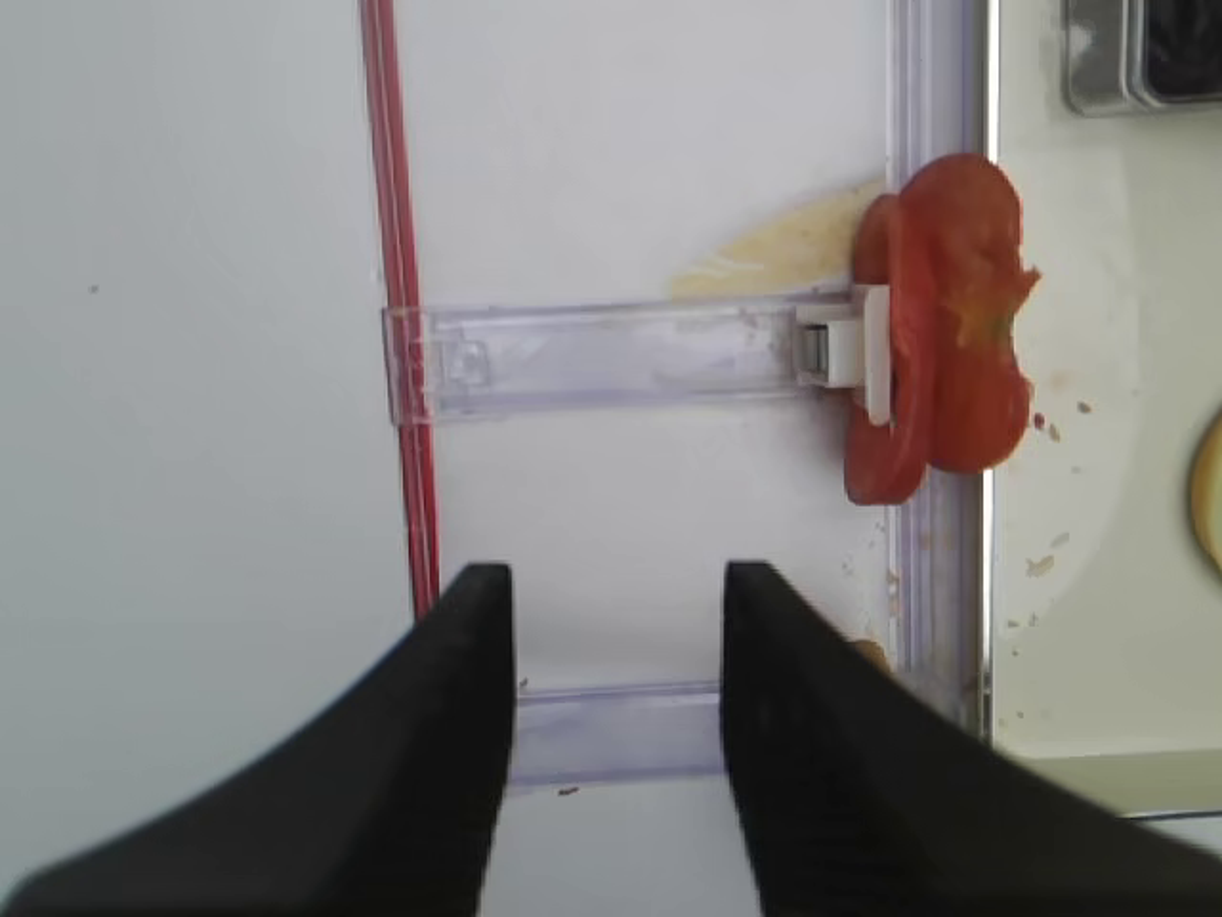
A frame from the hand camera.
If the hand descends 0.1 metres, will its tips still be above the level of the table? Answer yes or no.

Yes

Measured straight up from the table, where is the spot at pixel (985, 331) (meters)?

0.048

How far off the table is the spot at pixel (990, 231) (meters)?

0.052

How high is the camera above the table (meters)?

0.311

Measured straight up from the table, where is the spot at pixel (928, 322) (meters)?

0.046

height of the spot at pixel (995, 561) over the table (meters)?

0.000

